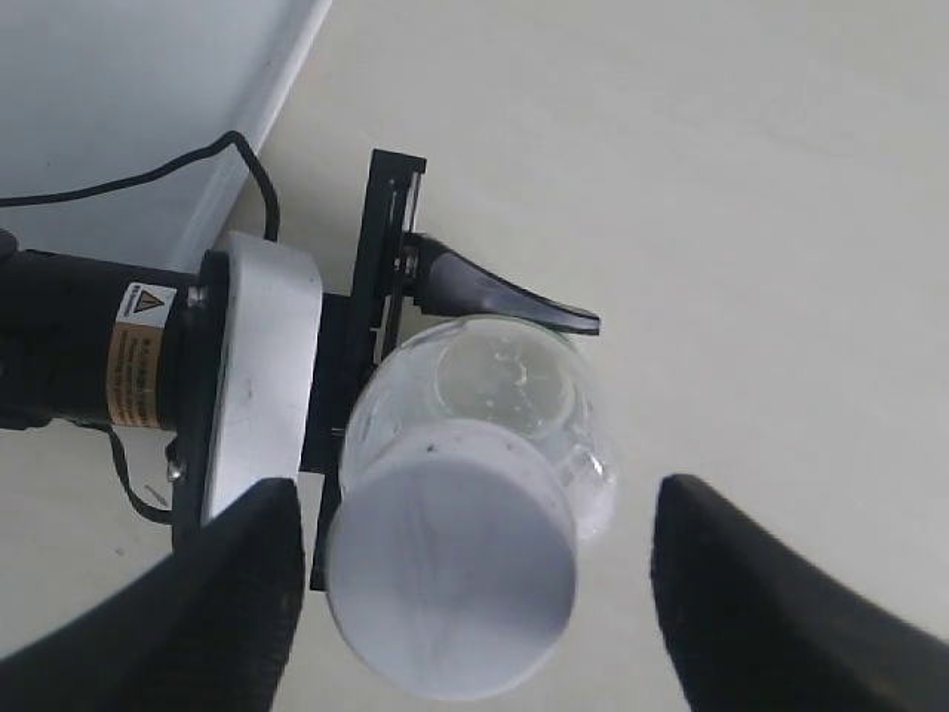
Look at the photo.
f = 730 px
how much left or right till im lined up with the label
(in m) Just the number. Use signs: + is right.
-0.108
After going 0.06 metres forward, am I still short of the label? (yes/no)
yes
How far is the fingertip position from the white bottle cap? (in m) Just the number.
0.012
